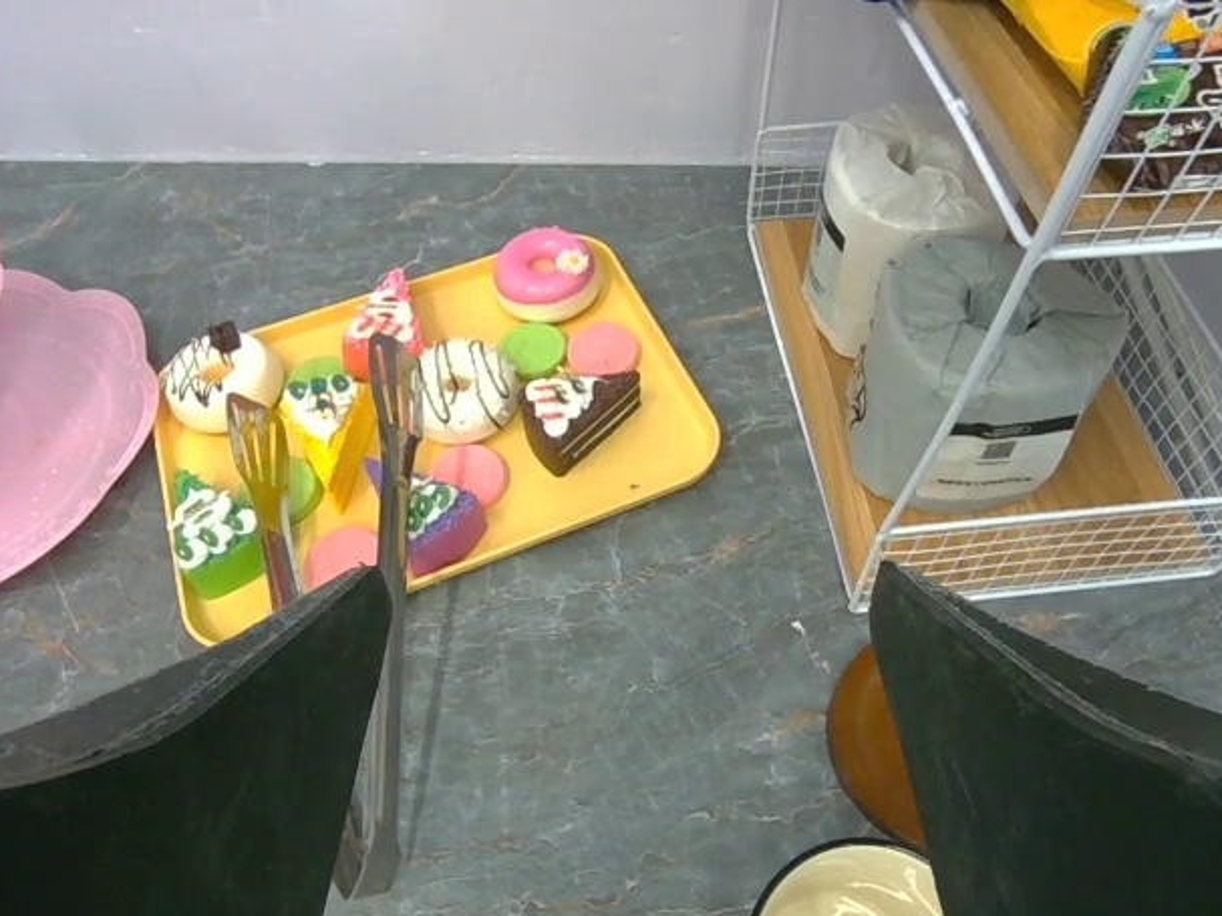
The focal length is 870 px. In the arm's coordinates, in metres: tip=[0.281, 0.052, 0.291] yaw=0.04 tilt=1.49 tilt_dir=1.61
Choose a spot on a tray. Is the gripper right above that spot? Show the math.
Tray: at (657, 453)
Spot straight below the gripper: (656, 887)
Gap right in the image: about 0.004 m
Gap up in the image: about 0.233 m
Image right, in the arm's axes = (cos(yaw), sin(yaw)) = (cos(0.04), sin(0.04)) = (0.999, 0.040)
Image up, in the arm's axes = (-sin(yaw), cos(yaw)) = (-0.040, 0.999)
Move = gap right * image right + gap up * image up = 0.004 * (0.999, 0.040) + 0.233 * (-0.040, 0.999) = (-0.005, 0.233) m
Target = tip + move = (0.281, 0.052) + (-0.005, 0.233) = (0.276, 0.285) m
Distance to move = sqrt((-0.005)^2 + 0.233^2) = 0.233 m
Lined up (within 0.02 m)? 0.233 >= 0.02, so no
